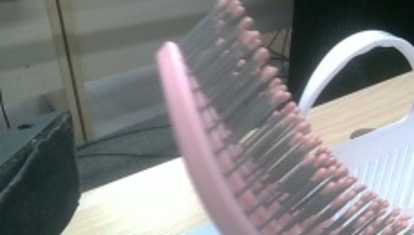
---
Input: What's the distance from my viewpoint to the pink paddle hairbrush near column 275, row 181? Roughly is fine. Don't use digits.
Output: Four inches.
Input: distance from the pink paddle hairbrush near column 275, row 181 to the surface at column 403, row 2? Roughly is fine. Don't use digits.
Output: Fifty-nine inches.
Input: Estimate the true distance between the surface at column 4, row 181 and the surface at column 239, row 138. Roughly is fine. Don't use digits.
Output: Two inches.
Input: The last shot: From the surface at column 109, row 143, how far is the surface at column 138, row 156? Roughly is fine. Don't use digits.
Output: Six inches.
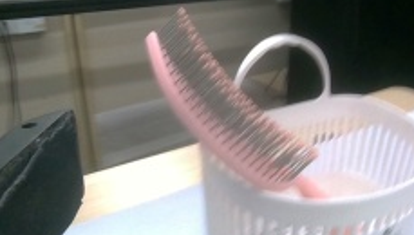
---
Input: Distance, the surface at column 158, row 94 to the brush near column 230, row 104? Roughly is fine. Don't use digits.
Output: Fifty-seven inches.
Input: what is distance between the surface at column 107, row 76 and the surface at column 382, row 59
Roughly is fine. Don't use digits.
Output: Forty-two inches.
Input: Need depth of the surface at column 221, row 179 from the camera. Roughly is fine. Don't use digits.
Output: Nine inches.
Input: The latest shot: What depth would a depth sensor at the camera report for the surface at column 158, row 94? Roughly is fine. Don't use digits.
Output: Sixty-four inches.
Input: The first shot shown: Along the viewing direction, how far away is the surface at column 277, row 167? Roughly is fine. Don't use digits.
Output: Four inches.
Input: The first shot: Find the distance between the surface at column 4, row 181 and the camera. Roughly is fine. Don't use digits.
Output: Three inches.
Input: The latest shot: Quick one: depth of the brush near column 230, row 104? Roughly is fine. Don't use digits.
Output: Eight inches.
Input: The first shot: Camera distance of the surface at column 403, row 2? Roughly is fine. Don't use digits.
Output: Fifty-three inches.
